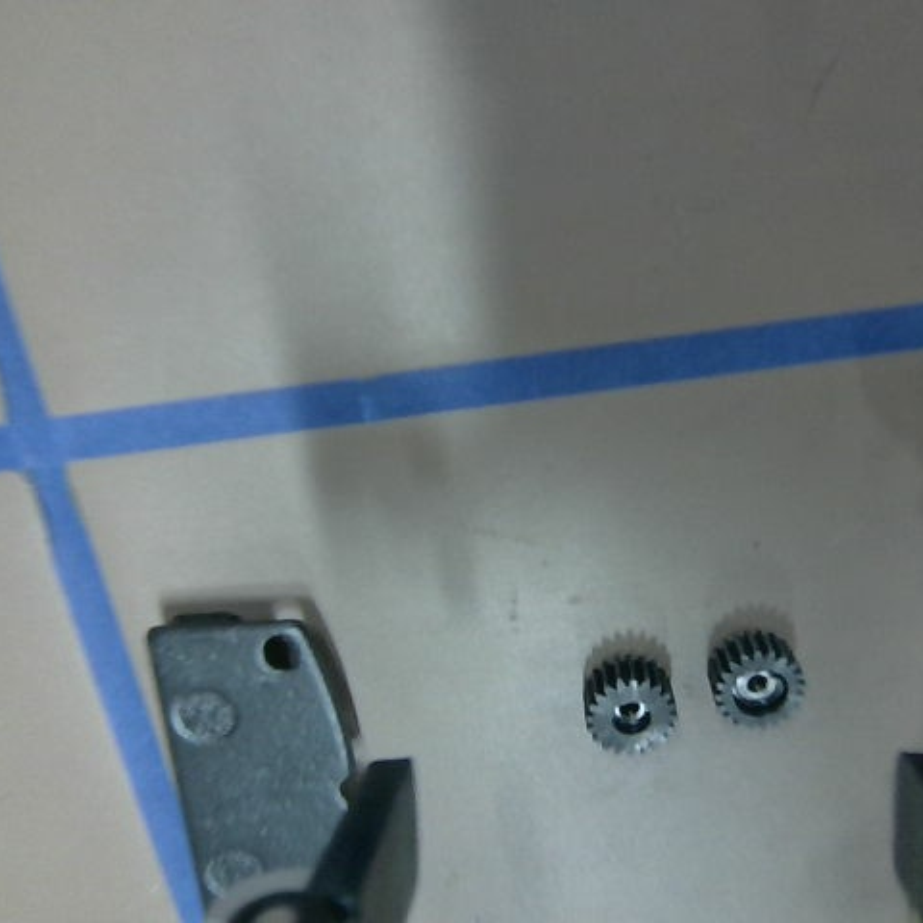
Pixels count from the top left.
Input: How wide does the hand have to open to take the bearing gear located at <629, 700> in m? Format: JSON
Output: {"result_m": 0.021}
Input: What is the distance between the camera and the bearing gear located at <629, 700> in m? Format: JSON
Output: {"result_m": 0.210}
